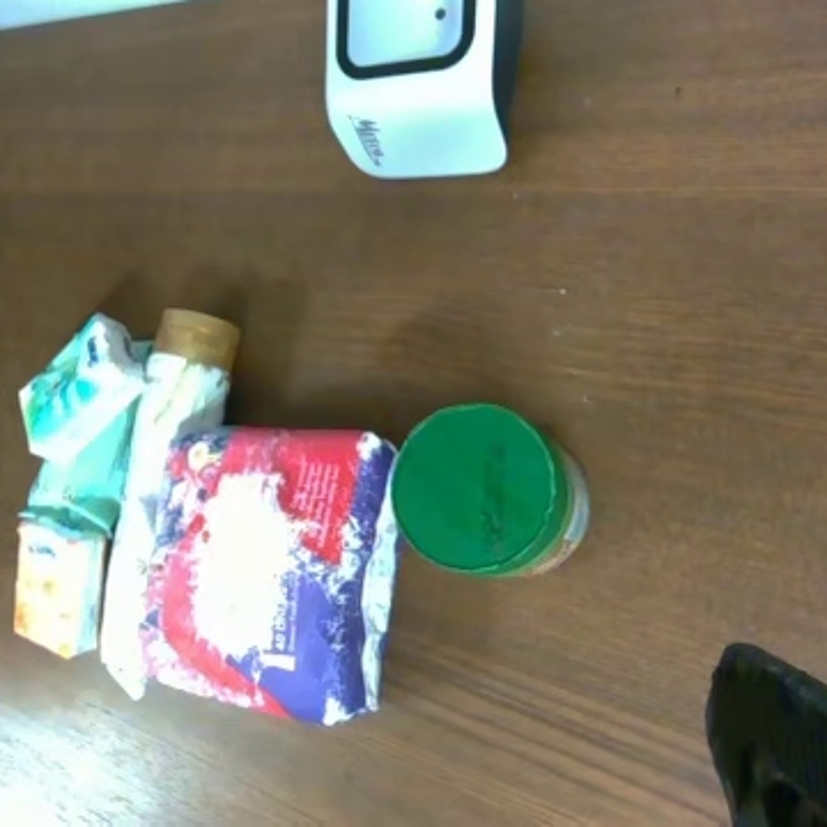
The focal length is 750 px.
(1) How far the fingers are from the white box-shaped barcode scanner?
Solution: 34.0 cm
